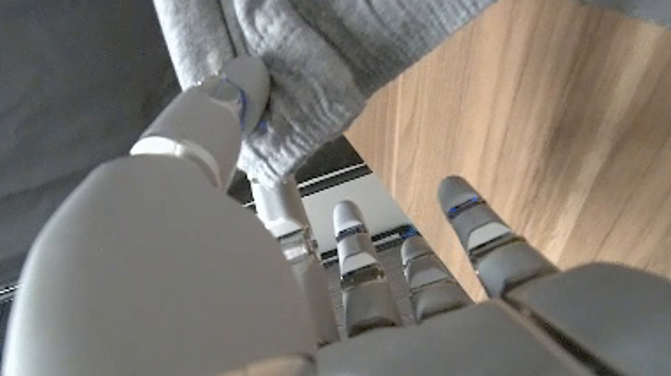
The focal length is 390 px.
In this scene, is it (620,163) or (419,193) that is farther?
(419,193)

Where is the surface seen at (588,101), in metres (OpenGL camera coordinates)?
(0.106, 0.032, -0.201)

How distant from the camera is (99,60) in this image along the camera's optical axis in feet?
1.69

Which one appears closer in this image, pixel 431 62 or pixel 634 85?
pixel 634 85

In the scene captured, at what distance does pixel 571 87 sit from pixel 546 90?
0.01 metres

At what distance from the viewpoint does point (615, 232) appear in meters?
0.20

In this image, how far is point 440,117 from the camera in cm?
31.2

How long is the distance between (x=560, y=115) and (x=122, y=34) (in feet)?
1.72

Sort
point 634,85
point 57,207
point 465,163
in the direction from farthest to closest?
1. point 57,207
2. point 465,163
3. point 634,85

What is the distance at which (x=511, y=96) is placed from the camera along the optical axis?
0.795ft

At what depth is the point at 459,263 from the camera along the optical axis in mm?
336

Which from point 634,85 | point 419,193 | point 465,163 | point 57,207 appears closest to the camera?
point 634,85

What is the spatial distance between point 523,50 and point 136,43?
49.2cm

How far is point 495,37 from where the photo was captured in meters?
0.24

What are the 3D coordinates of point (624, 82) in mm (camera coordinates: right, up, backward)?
(109, 36, -185)

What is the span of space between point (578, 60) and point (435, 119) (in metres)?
0.12

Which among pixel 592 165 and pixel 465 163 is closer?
pixel 592 165

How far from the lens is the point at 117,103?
0.55 metres

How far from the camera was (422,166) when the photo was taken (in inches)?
13.89

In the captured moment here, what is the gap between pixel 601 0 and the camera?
187 mm

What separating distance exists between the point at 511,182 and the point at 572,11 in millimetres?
89

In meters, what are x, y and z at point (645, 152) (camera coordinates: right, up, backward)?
(0.118, 0.010, -0.184)

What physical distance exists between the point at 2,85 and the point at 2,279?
31.8cm
